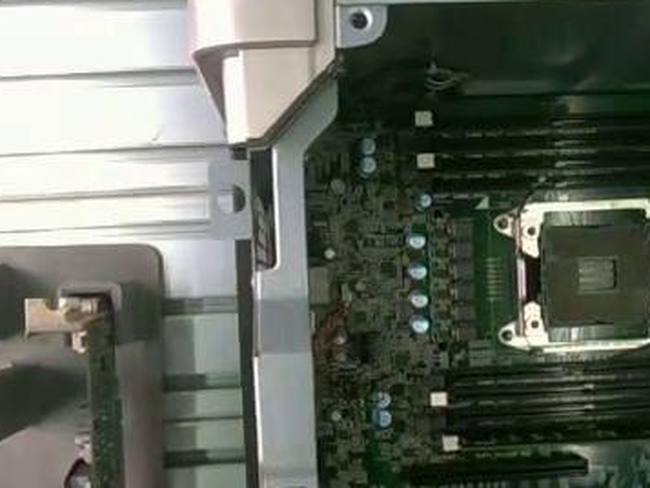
<question>Does the thin green strip at 106,427 appear deeper in the image than pixel 545,339? True or false?</question>
<answer>False.</answer>
<question>I'm trying to tell which is farther from the camera, pixel 499,24 or pixel 481,452.</question>
<answer>Pixel 481,452.</answer>
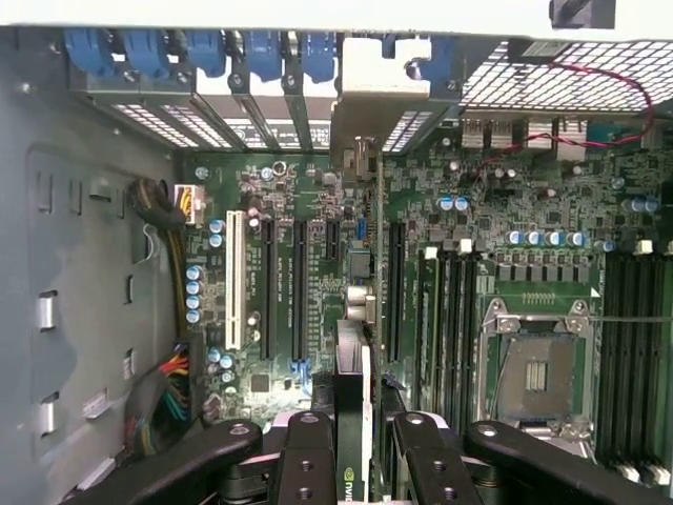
<question>Does pixel 552,364 appear deeper in the image than the gpu at 351,364? True or false?</question>
<answer>True.</answer>
<question>I'm trying to tell which is farther from the camera, pixel 212,26 or the motherboard at 317,200.</question>
<answer>The motherboard at 317,200.</answer>
